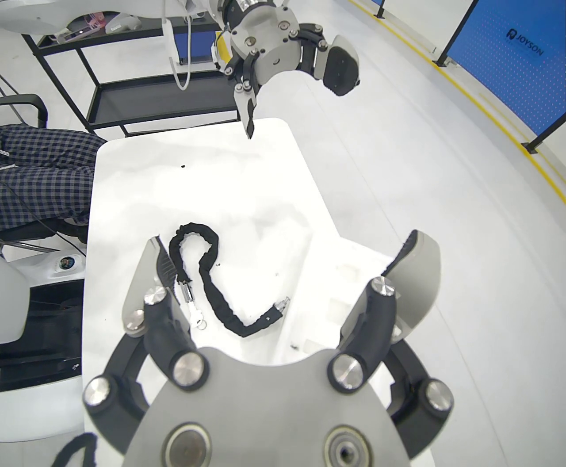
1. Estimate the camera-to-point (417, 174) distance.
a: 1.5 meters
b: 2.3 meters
a
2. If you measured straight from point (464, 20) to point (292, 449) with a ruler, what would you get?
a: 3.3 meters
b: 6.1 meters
a
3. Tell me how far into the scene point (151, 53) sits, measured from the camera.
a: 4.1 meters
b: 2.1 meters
b
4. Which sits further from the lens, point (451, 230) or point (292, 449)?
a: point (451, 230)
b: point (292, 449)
a
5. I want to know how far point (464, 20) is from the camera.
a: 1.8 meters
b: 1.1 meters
a
